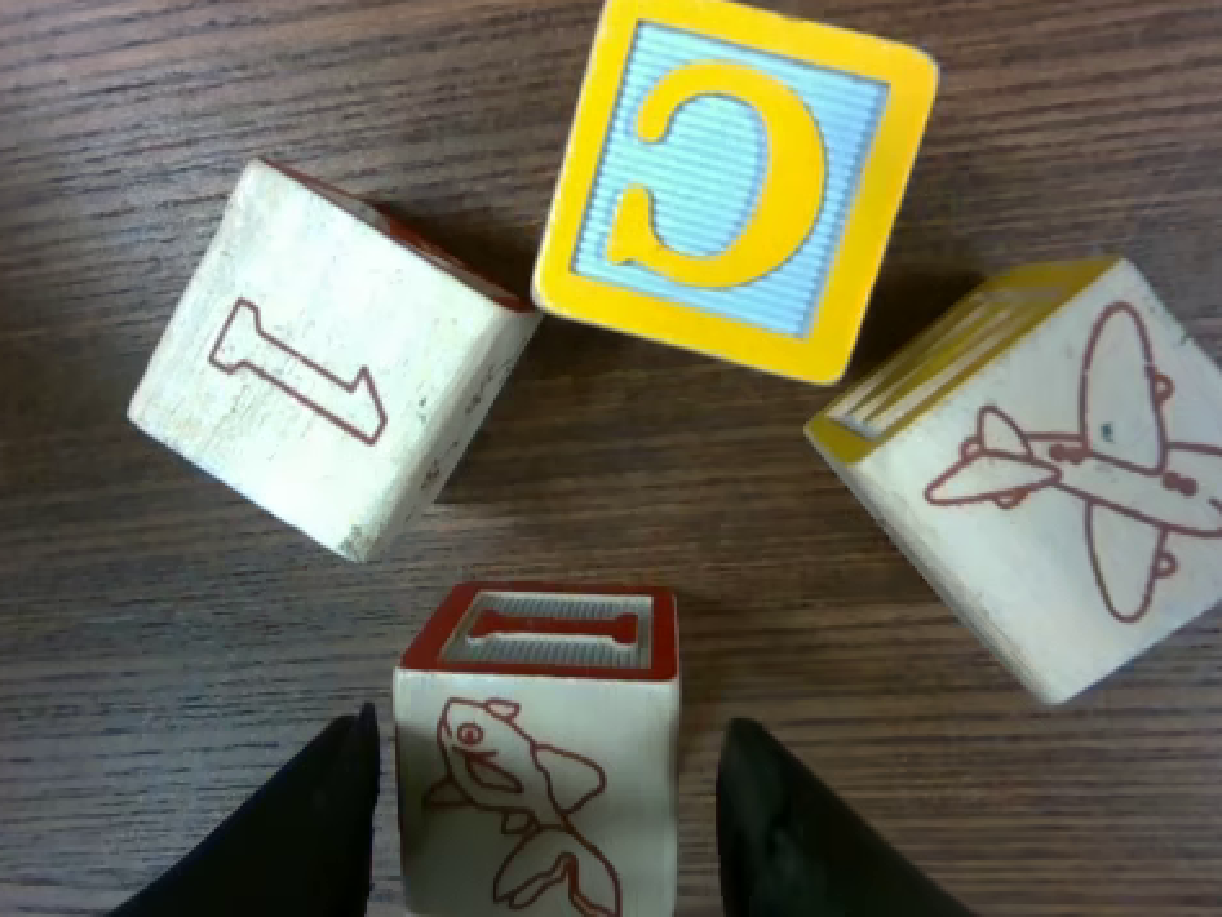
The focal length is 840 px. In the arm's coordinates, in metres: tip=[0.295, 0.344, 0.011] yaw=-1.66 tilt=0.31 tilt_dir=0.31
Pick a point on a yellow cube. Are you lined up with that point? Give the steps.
Yellow cube: at (753, 112)
Where the gripper would land: (545, 757)
Error right in the image ≈ 0.019 m
Error up in the image ≈ 0.067 m
Image right, in the arm's axes = (cos(yaw), sin(yaw)) = (cos(-1.66), sin(-1.66)) = (-0.089, -0.996)
Image up, in the arm's axes = (-sin(yaw), cos(yaw)) = (0.996, -0.089)
Move = error right × image right + error up × image up = 0.019 × (-0.089, -0.996) + 0.067 × (0.996, -0.089) = (0.065, -0.025) m
New position = tip + move = (0.295, 0.344) + (0.065, -0.025) = (0.360, 0.319) m
Distance to move = √(0.065² + (-0.025)²) = 0.070 m
Lined up (within 0.02 m)? 0.070 ≥ 0.02, so no
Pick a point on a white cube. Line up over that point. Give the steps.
White cube: at (536, 675)
Where the gripper would land: (545, 757)
Error right in the image ≈ 0.000 m
Error up in the image ≈ 0.014 m
Image right, in the arm's axes = (cos(yaw), sin(yaw)) = (cos(-1.66), sin(-1.66)) = (-0.089, -0.996)
Image up, in the arm's axes = (-sin(yaw), cos(yaw)) = (0.996, -0.089)
Move = error right × image right + error up × image up = 0.000 × (-0.089, -0.996) + 0.014 × (0.996, -0.089) = (0.014, -0.001) m
New position = tip + move = (0.295, 0.344) + (0.014, -0.001) = (0.309, 0.343) m
Distance to move = √(0.014² + (-0.001)²) = 0.014 m
Lined up to begin with (within 0.02 m)? 0.014 < 0.02, so yes
